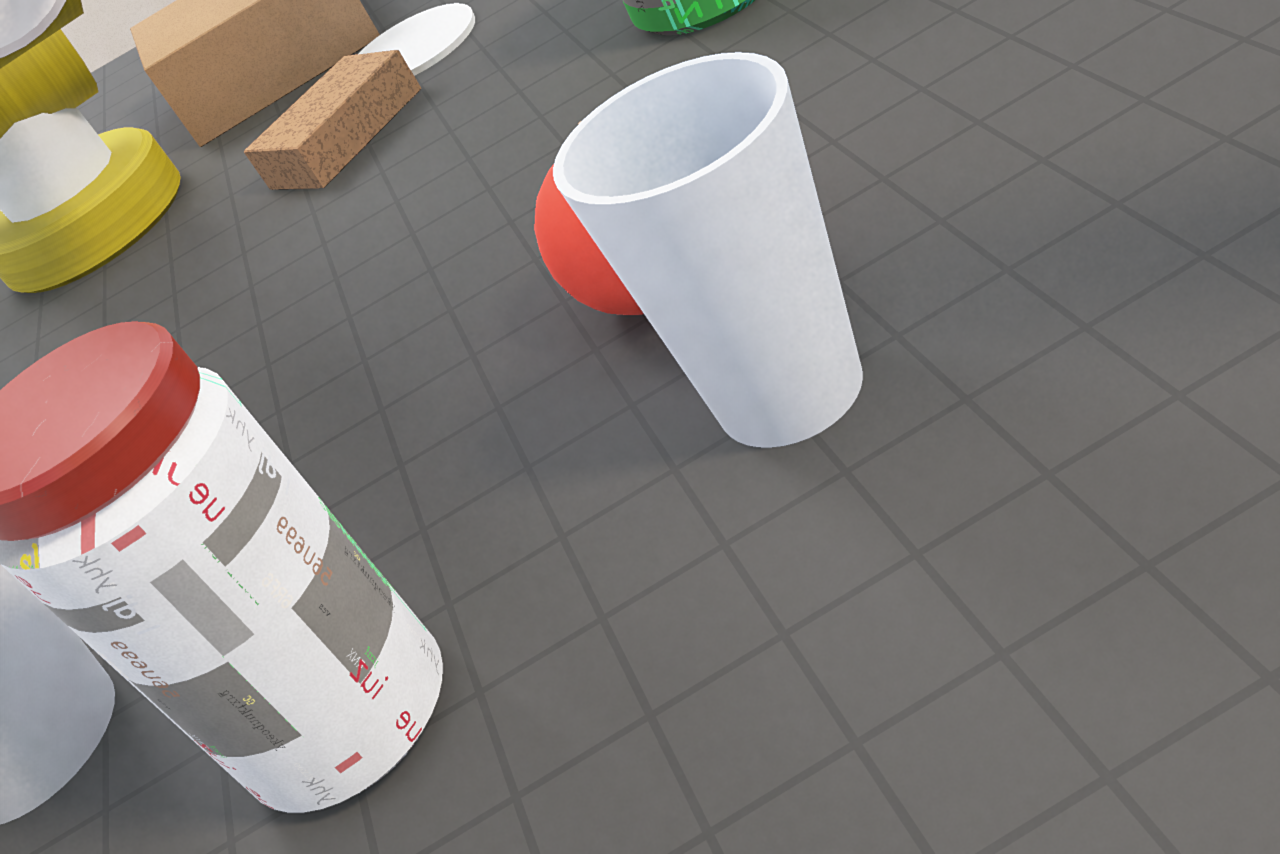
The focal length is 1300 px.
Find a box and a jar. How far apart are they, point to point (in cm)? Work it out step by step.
Box: pixel (333, 121), depth ≈ 68.5 cm
Jar: pixel (208, 569), depth ≈ 30.6 cm
Difference across the image ≈ 20.4 cm
Depth difference = 68.5 − 30.6 = 37.9 cm
Total distance = √(difference across the image² + depth difference²) = √(20.4² + 37.9²) = 43.0 cm
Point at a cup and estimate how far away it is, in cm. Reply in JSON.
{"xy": [721, 240], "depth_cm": 33.8}
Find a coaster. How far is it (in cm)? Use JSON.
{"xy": [426, 35], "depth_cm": 77.9}
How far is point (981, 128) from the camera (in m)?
0.475
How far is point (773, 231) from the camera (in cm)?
34.3
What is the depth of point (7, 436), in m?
0.303
